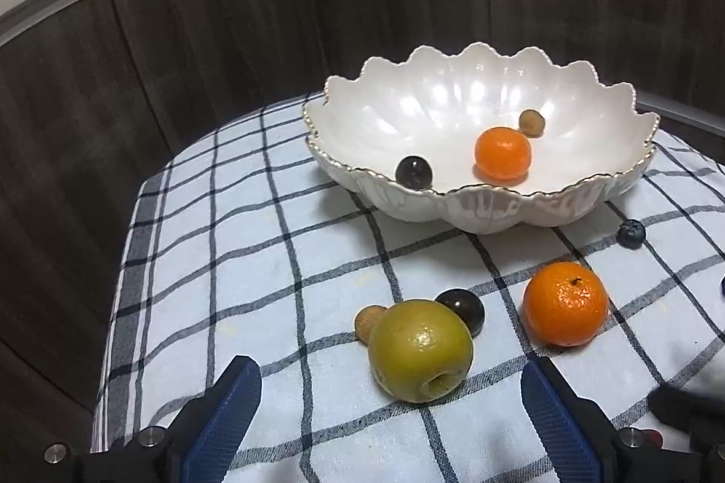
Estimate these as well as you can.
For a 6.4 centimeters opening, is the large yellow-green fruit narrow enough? yep
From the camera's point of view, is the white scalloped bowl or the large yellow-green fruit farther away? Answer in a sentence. Between the white scalloped bowl and the large yellow-green fruit, the one that lies farther from the camera is the white scalloped bowl.
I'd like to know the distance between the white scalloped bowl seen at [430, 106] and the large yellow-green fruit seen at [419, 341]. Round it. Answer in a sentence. Measured point to point, the white scalloped bowl seen at [430, 106] and the large yellow-green fruit seen at [419, 341] are 29 centimeters apart.
